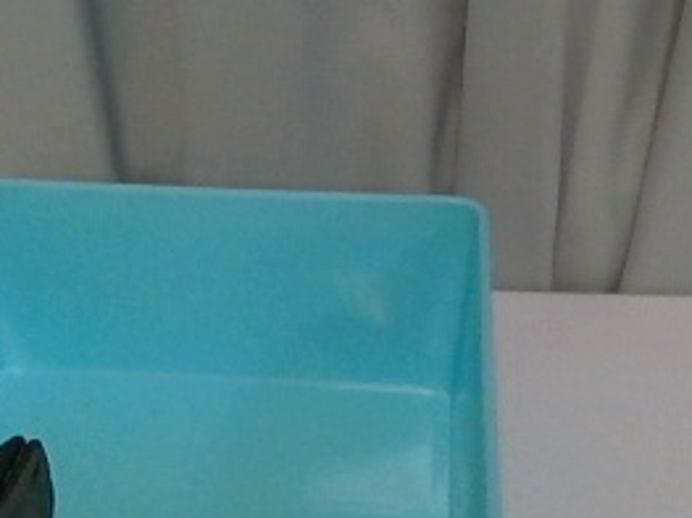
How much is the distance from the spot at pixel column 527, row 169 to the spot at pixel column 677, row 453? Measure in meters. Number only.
0.148
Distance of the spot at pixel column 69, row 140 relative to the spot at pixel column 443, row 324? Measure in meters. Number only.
0.199
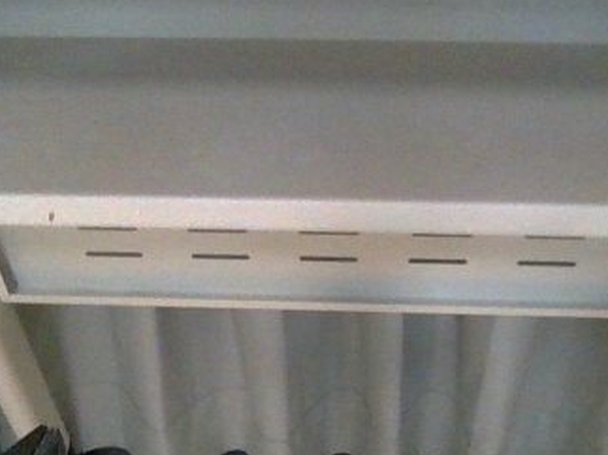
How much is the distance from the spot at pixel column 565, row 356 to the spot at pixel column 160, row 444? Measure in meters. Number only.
0.428
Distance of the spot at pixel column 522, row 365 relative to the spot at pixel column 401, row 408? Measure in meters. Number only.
0.133
